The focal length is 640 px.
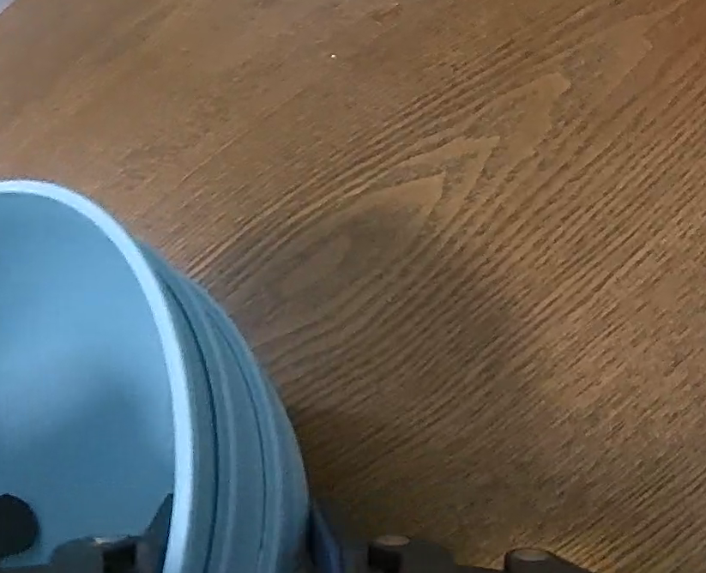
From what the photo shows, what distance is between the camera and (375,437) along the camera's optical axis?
0.640ft

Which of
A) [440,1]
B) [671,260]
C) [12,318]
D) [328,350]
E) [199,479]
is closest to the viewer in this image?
[199,479]

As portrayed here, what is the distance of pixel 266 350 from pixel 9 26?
412 millimetres

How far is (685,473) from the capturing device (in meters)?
0.16

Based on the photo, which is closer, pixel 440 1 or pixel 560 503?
pixel 560 503

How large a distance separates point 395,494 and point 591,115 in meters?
0.15

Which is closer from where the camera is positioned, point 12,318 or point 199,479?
point 199,479

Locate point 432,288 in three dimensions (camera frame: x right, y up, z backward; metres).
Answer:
(0.026, 0.000, -0.211)

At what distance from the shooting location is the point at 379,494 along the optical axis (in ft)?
0.61

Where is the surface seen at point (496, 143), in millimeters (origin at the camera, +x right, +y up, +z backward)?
(53, 53, -228)

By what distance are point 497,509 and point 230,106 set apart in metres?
0.21

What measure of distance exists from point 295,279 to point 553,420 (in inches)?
4.10

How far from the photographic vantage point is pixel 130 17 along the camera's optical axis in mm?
364

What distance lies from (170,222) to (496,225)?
13.7 cm

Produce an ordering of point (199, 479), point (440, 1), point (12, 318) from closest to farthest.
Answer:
point (199, 479), point (12, 318), point (440, 1)

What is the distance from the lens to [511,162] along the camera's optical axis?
22.3 centimetres

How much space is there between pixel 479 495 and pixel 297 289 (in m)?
0.10

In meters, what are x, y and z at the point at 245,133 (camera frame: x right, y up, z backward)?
(-0.046, 0.068, -0.274)

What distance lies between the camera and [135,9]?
367 mm

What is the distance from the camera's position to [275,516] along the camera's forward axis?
109mm

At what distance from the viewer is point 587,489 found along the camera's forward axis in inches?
6.57

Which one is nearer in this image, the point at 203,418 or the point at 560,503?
the point at 203,418

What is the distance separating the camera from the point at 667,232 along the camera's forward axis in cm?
19.2
